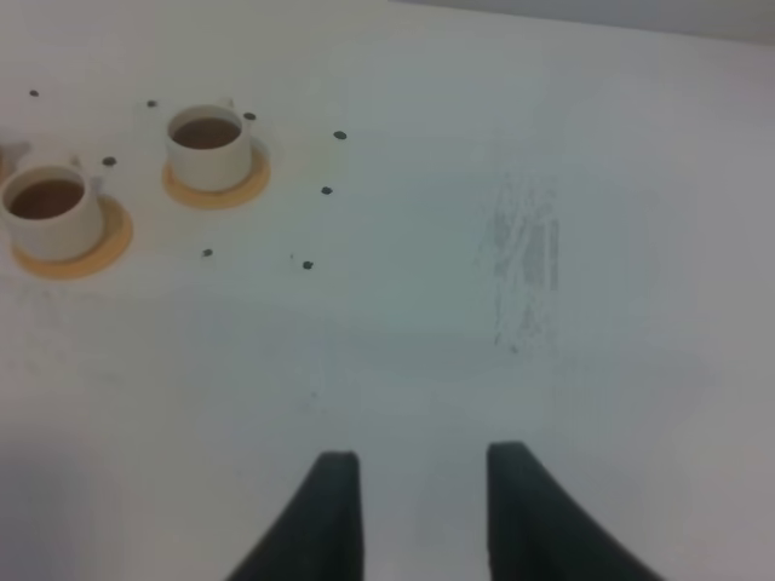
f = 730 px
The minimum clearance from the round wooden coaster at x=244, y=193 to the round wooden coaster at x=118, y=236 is 3.0 centimeters.
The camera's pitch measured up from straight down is 40 deg.
